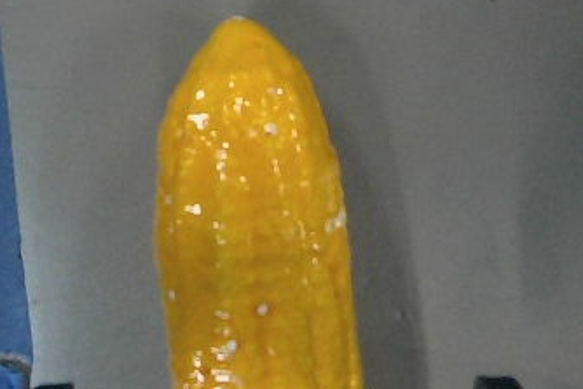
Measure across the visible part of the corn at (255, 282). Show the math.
Real size ≈ 3.9 cm
Edge pixels: (161, 291), (352, 273)
Size in the image = √((352 - 161)² + (291 - 273)²) = 192 px
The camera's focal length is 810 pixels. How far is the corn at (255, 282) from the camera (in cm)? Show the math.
Distance from the camera = focal length · real size / size in the image = 810 · 3.9 / 192 = 16.5 cm
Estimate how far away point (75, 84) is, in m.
0.184
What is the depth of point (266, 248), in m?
0.155
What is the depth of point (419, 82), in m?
0.185
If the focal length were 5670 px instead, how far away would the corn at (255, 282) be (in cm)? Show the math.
Distance from the camera = focal length · real size / size in the image = 5670 · 3.9 / 192 = 115.2 cm
